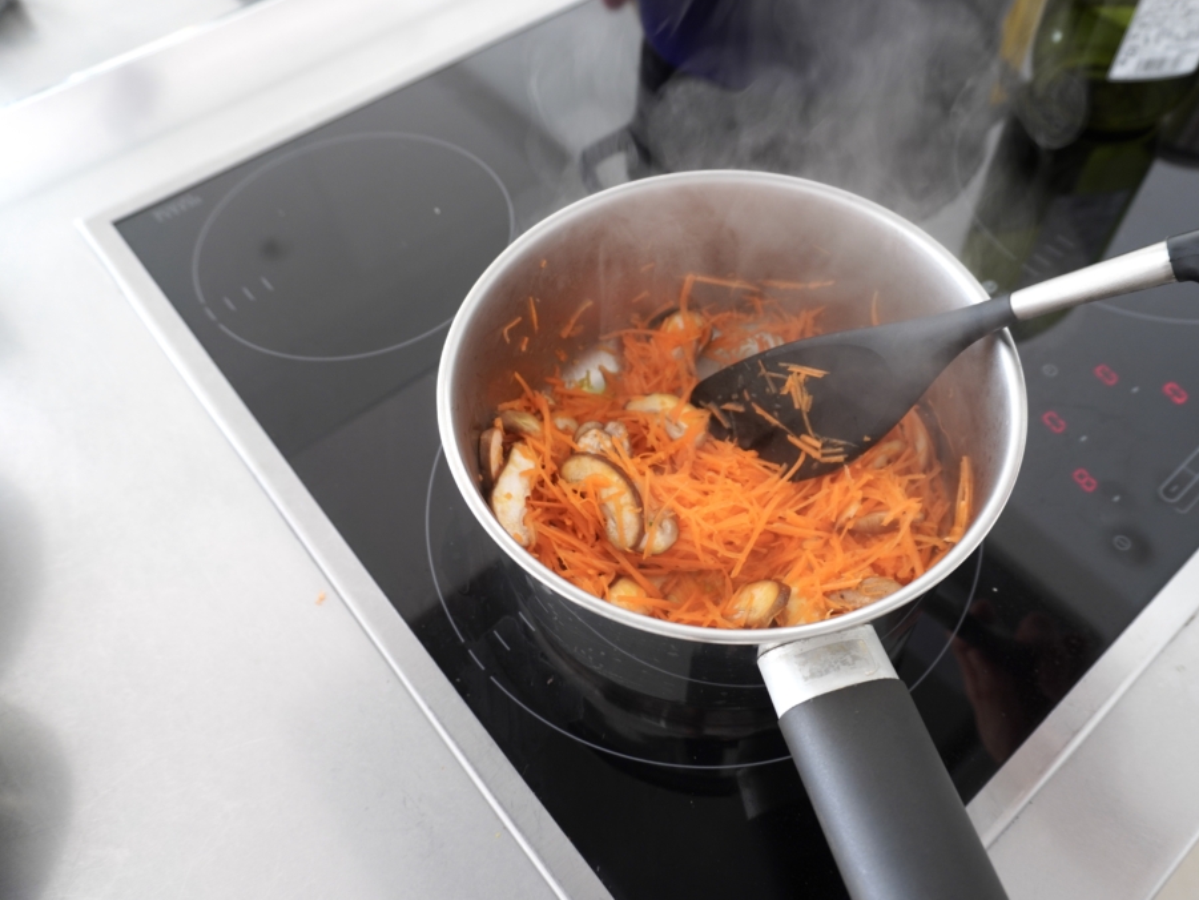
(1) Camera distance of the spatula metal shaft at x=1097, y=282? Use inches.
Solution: Roughly 10.9 in from the viewpoint.
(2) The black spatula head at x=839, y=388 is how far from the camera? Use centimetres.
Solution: Roughly 34.0 cm from the viewpoint.
